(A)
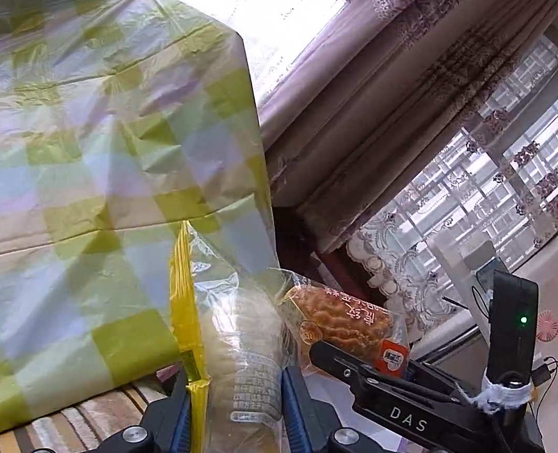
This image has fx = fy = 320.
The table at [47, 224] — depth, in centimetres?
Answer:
Roughly 19.5 cm from the viewpoint.
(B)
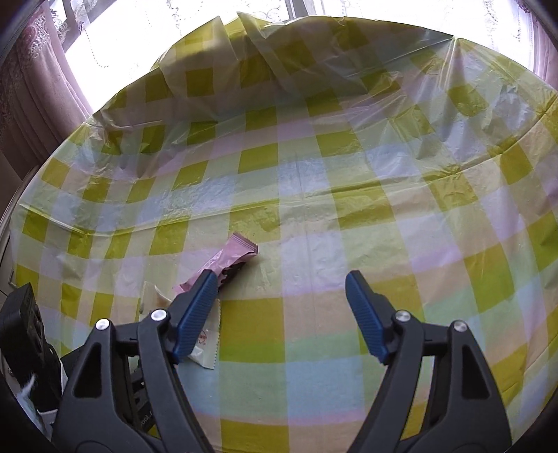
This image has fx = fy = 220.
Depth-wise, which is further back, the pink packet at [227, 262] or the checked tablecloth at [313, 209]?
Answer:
My answer is the checked tablecloth.
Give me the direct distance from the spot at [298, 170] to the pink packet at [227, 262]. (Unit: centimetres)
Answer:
14.0 cm or so.
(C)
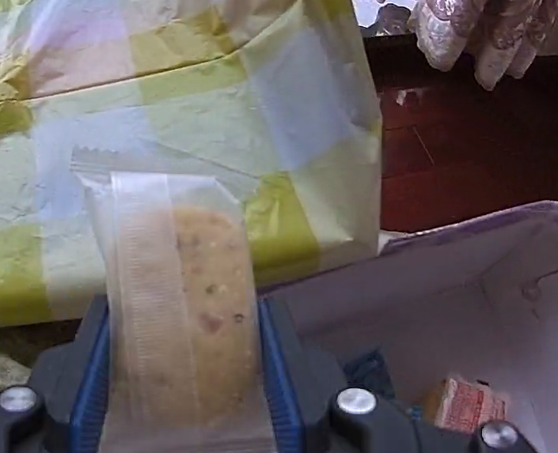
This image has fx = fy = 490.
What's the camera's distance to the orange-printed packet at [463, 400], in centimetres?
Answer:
Estimated at 27.8 cm.
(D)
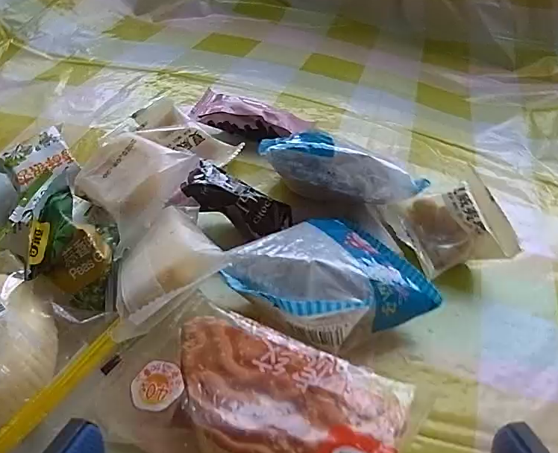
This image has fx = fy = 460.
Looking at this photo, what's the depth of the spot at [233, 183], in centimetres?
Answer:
It's 23.2 cm away.
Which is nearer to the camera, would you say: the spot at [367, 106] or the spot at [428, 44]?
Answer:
The spot at [367, 106] is nearer.
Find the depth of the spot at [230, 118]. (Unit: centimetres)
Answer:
About 30.6 cm.
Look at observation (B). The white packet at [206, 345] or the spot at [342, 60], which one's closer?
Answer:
the white packet at [206, 345]
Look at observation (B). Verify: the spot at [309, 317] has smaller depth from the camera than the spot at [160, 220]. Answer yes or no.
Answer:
yes
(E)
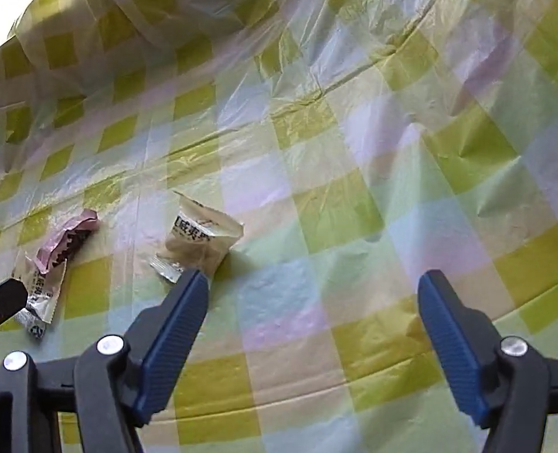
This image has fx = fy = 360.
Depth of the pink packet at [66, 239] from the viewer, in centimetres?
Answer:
About 30.0 cm from the camera.
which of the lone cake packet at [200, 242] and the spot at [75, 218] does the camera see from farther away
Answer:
It would be the spot at [75, 218].
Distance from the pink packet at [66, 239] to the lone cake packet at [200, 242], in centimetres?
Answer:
roughly 15.9 cm
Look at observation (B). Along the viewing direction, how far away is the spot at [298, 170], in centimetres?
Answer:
Depth: 25.4 cm.
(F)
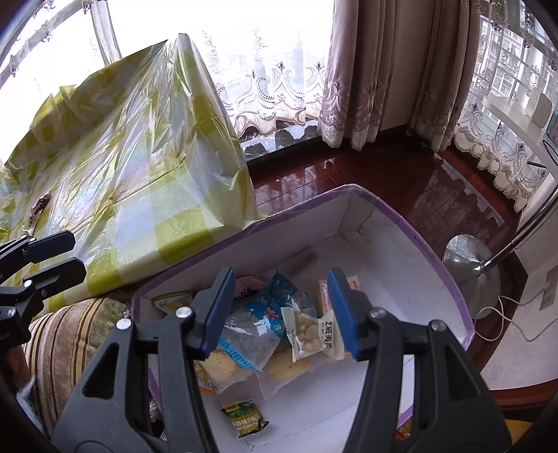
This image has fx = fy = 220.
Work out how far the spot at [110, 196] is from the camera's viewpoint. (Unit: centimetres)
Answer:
Roughly 23.1 cm from the viewpoint.
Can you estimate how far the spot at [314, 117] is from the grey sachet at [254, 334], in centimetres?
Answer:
I'd say 114.4 cm.
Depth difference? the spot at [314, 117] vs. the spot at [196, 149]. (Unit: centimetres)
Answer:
Estimated 87.7 cm.
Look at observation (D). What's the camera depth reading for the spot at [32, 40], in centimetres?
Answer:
41.1 cm from the camera.
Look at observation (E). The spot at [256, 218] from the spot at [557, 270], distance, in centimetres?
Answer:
Estimated: 22.0 cm.
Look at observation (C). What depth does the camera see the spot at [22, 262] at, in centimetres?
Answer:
I'd estimate 18.0 cm.
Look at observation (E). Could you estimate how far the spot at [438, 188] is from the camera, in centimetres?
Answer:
23.6 cm or so.
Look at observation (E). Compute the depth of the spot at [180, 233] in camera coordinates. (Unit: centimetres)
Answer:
It's roughly 24.6 cm from the lens.
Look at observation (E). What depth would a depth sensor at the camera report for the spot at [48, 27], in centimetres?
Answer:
Close to 41.1 cm.
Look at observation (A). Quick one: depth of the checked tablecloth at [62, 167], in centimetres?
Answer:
Roughly 24.0 cm from the viewpoint.
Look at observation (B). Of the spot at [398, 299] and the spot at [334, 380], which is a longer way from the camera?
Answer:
The spot at [398, 299] is deeper.
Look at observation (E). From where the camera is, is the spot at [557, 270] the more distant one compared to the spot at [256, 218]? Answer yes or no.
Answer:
no
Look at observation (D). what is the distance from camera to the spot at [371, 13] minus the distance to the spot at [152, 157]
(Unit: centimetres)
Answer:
29.1 cm behind.
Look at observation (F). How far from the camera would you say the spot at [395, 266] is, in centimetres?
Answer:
Its depth is about 25.1 cm.
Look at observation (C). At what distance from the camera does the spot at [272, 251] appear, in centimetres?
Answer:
The camera is 20.2 cm from the spot at [272, 251].
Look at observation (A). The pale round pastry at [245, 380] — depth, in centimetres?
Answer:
I'd estimate 9.3 cm.
